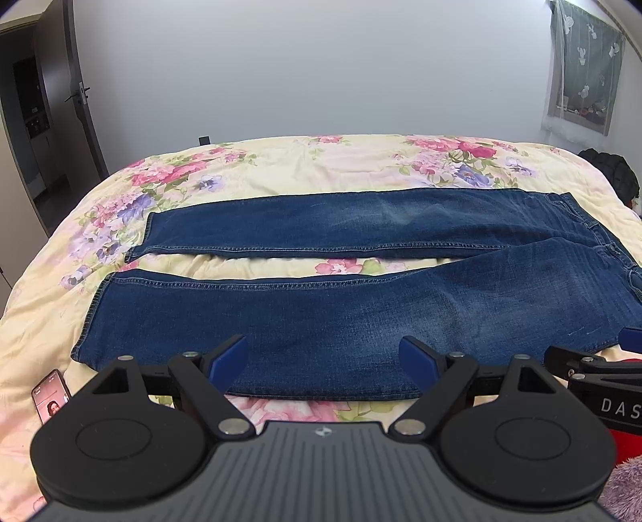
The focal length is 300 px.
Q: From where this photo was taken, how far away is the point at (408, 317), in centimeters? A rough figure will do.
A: Close to 38 centimeters.
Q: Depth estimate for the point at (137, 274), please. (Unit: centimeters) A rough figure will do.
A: Estimated at 42 centimeters.
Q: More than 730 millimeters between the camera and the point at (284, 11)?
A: yes
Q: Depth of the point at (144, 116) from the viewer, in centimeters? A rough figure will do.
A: It's roughly 186 centimeters from the lens.
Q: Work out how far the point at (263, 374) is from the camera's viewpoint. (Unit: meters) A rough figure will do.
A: Depth: 0.33 meters.
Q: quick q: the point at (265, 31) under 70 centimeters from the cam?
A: no
